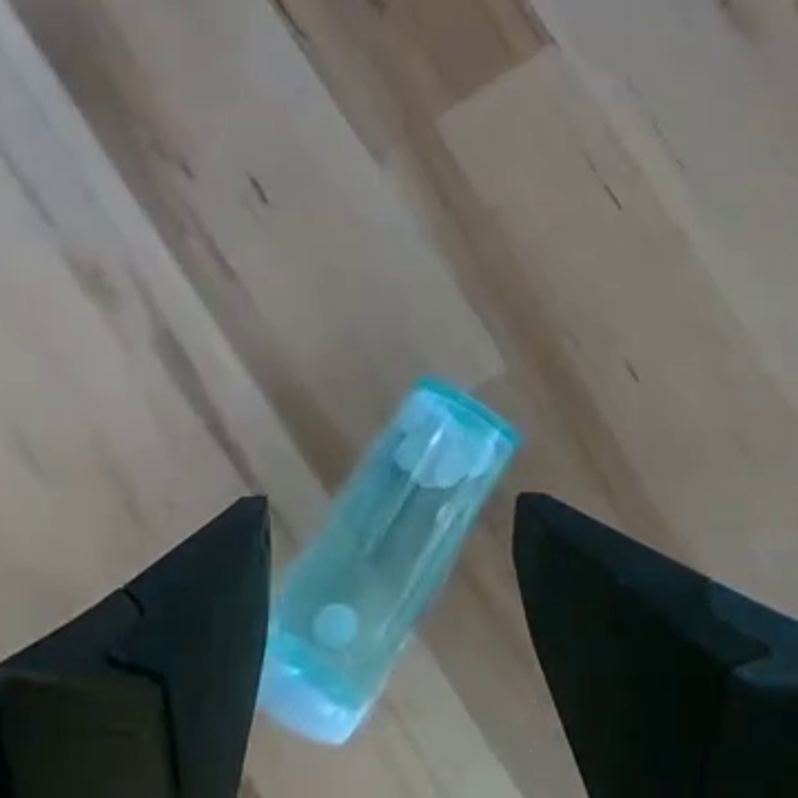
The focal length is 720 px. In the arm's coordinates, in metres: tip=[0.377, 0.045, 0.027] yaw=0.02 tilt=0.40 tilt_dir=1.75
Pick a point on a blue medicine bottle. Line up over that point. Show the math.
Blue medicine bottle: pixel (386, 570)
Spot straight below the gripper: (401, 507)
Offset right in the picture ≈ -0.002 m
Offset up in the picture ≈ -0.011 m
Picture right, in the arm's axes = (cos(yaw), sin(yaw)) = (cos(0.02), sin(0.02)) = (1.000, 0.020)
Picture up, in the arm's axes = (-sin(yaw), cos(yaw)) = (-0.020, 1.000)
Move = offset right * picture right + offset up * picture up = -0.002 * (1.000, 0.020) + (-0.011) * (-0.020, 1.000) = (-0.002, -0.011) m
Target = tip + move = (0.377, 0.045) + (-0.002, -0.011) = (0.375, 0.034) m
Length of the move = sqrt((-0.002)^2 + (-0.011)^2) = 0.011 m
Already lined up (within 0.02 m)? 0.011 < 0.02, so yes
